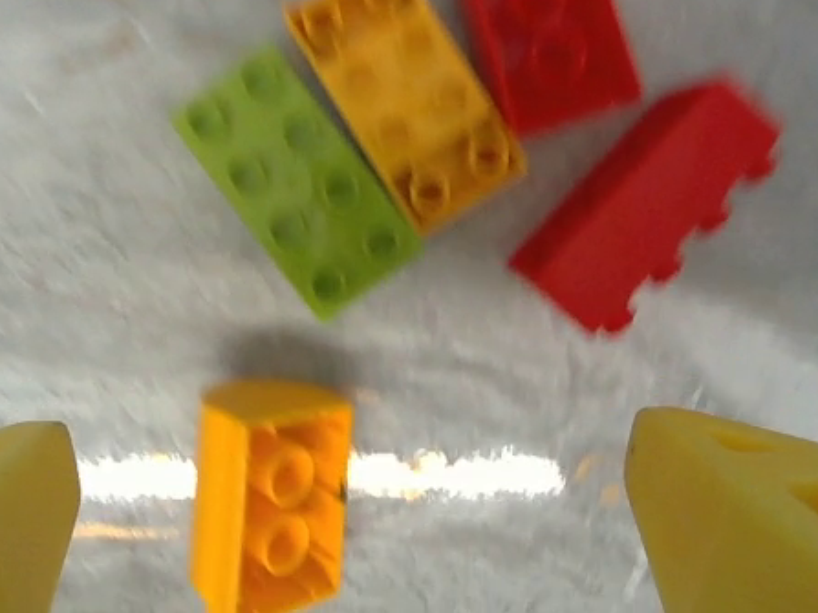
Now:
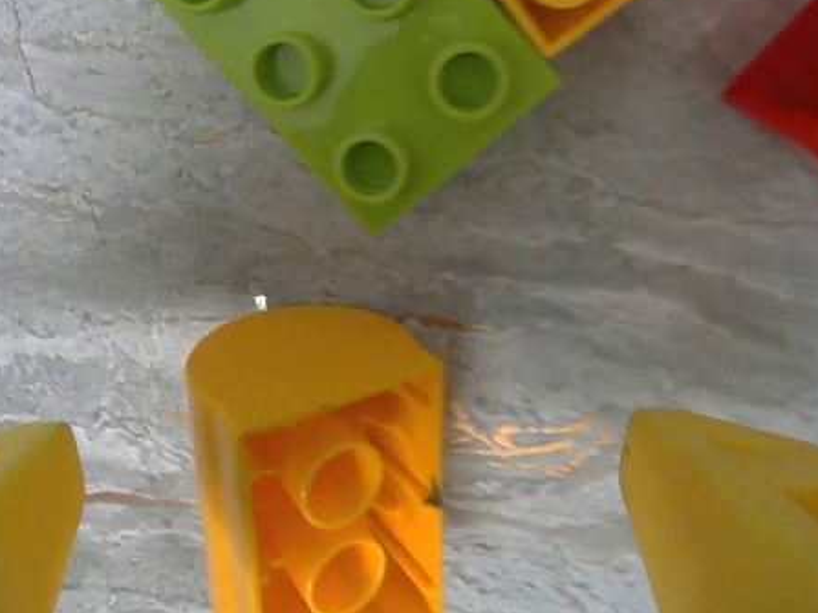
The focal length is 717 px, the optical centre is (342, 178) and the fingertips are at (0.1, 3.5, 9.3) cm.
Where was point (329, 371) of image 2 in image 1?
[287, 407]
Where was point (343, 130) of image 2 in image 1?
[313, 263]
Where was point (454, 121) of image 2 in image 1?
[372, 262]
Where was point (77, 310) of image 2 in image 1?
[97, 380]
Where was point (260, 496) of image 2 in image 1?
[245, 479]
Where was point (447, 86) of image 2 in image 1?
[370, 244]
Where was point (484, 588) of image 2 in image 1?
[360, 588]
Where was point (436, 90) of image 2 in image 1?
[365, 245]
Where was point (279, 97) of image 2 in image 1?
[281, 244]
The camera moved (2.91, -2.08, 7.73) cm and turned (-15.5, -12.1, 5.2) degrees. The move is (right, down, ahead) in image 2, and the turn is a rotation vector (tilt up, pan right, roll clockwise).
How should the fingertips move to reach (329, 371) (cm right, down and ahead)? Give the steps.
Match in image 1: (287, 407)
Lens distortion: small
Without the rotation = (287, 407) rotated by (15.5, 12.1, -5.2) degrees = (450, 203)
Parallax in y = 203 - 371 = -168 px
Pixels from centre = 203 - 178 = 25 px
Depth = (focal length * move down - pixels from centre * move ahead) / parallax = (717 * (-2.08) - 25 * 7.73) / (-168) = (-1491.36 - 193.25) / (-168) = -1684.61 / (-168) = 10.0 cm
Right of the camera = (x - centre x) * depth / focal length = (329 - 342) * 10.0 / 717 = -0.2 cm
Down from the camera = (y - centre y) * depth / focal length = (371 - 178) * 10.0 / 717 = 2.7 cm
Offset = (right, down, depth) - fingertips = (-0.2, 2.7, 10.0) - (0.1, 3.5, 9.3) = (-0.3, -0.8, 0.7) cm
Between the fingers? maybe
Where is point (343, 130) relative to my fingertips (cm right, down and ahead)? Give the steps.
Match in image 1: (313, 263)
Lens distortion: small
Without the rotation = (313, 263) rotated by (15.5, 12.1, -5.2) degrees = (466, 62)
Parallax in x = 466 - 343 = 123 px
Pixels from centre = 466 - 342 = 124 px
Depth = (focal length * move right - pixels from centre * move ahead) / parallax = (717 * 2.91 - 124 * 7.73) / 123 = (2086.47 - 958.52) / 123 = 1127.95 / 123 = 9.2 cm
Right of the camera = (x - centre x) * depth / focal length = (343 - 342) * 9.2 / 717 = 0.0 cm
Down from the camera = (y - centre y) * depth / focal length = (130 - 178) * 9.2 / 717 = -0.6 cm
Offset = (right, down, depth) - fingertips = (0.0, -0.6, 9.2) - (0.1, 3.5, 9.3) = (-0.1, -4.1, -0.1) cm
Between the fingers? no
